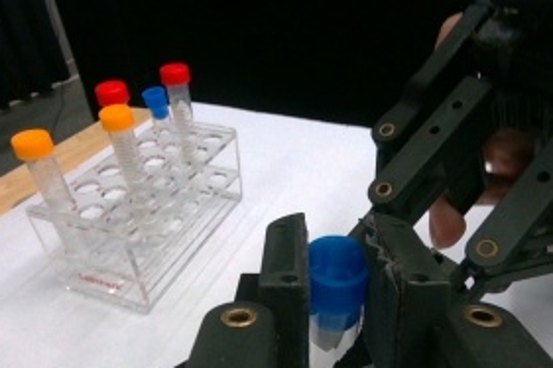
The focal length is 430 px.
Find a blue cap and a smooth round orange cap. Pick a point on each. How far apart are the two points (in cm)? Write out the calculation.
Blue cap: at (337, 256), depth ≈ 9.2 cm
Smooth round orange cap: at (32, 144), depth ≈ 25.3 cm
Gap in the image plane ≈ 17.6 cm
Depth gap = 25.3 - 9.2 = 16.1 cm
Distance = sqrt(gap in the image plane^2 + depth gap^2) = sqrt(17.6^2 + 16.1^2) = 23.9 cm
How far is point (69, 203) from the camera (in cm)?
28.6
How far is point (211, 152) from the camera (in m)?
0.343
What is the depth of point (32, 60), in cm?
215.8
